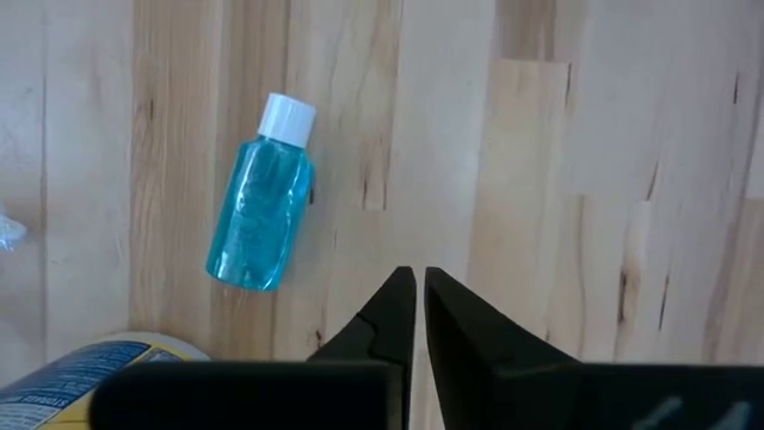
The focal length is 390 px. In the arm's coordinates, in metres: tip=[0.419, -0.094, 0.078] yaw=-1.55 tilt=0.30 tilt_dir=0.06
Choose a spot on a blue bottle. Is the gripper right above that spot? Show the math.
Blue bottle: pixel (259, 196)
Going straight down, the gripper lands at: (405, 243)
Offset right in the picture ≈ -0.068 m
Offset up in the picture ≈ 0.023 m
Picture right, in the arm's axes = (cos(yaw), sin(yaw)) = (cos(-1.55), sin(-1.55)) = (0.021, -1.000)
Picture up, in the arm's axes = (-sin(yaw), cos(yaw)) = (1.000, 0.021)
Move = offset right · picture right + offset up · picture up = -0.068 · (0.021, -1.000) + 0.023 · (1.000, 0.021) = (0.022, 0.068) m
Goal = tip + move = (0.419, -0.094) + (0.022, 0.068) = (0.441, -0.026) m
Distance to move = √(0.022² + 0.068²) = 0.071 m
Lined up (within 0.02 m)? 0.071 ≥ 0.02, so no
